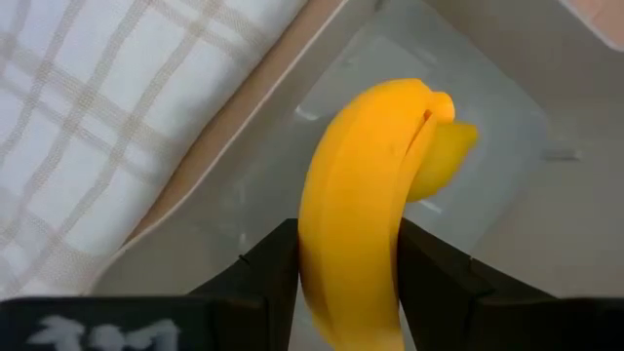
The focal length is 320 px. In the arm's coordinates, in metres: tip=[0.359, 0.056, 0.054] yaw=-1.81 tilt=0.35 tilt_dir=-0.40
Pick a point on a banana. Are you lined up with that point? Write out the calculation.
Banana: pixel (366, 199)
Spot straight below the gripper: (343, 229)
Error right in the picture ≈ 0.002 m
Error up in the picture ≈ 0.014 m
Picture right, in the arm's axes = (cos(yaw), sin(yaw)) = (cos(-1.81), sin(-1.81)) = (-0.237, -0.972)
Picture up, in the arm's axes = (-sin(yaw), cos(yaw)) = (0.972, -0.237)
Move = error right × picture right + error up × picture up = 0.002 × (-0.237, -0.972) + 0.014 × (0.972, -0.237) = (0.013, -0.005) m
Goal = tip + move = (0.359, 0.056) + (0.013, -0.005) = (0.372, 0.051) m
Length of the move = √(0.013² + (-0.005)²) = 0.014 m
Lined up (within 0.02 m)? 0.014 < 0.02, so yes
